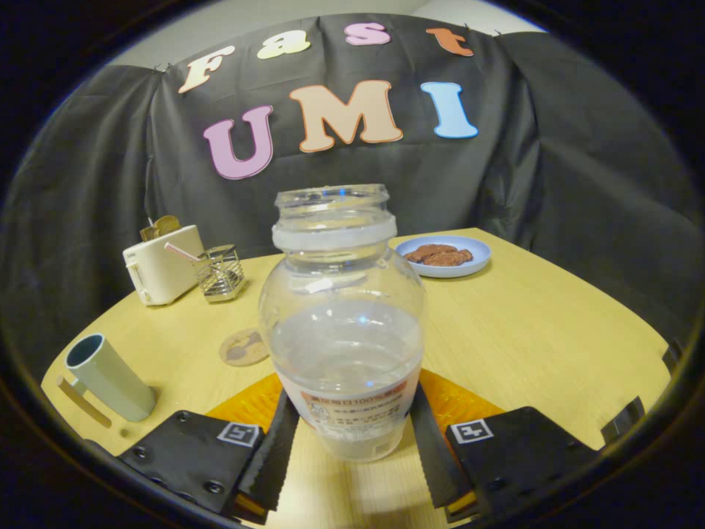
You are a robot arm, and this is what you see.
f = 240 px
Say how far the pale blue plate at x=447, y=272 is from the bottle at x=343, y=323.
12.7 inches

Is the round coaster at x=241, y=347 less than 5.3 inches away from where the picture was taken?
No

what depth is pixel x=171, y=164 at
28.6 inches

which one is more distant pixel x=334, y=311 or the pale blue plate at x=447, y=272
The pale blue plate at x=447, y=272

